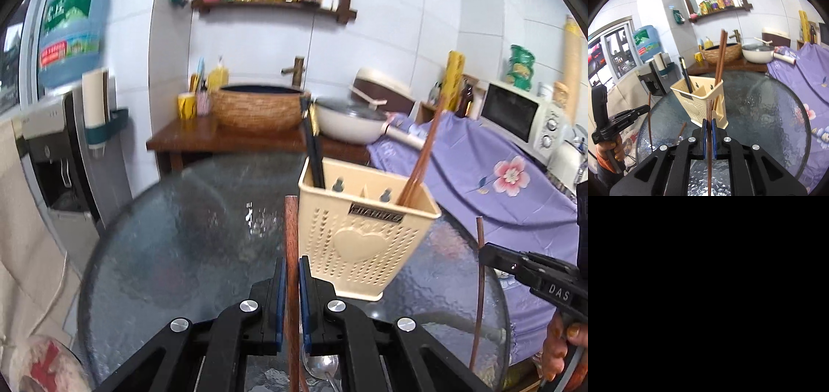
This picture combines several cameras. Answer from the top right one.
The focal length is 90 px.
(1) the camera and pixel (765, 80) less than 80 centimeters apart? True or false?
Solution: true
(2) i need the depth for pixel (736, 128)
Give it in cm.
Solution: 27.1 centimeters
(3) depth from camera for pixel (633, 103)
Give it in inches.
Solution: 33.2 inches
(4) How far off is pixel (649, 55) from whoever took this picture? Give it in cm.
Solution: 76.1 centimeters
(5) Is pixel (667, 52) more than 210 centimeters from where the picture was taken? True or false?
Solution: false
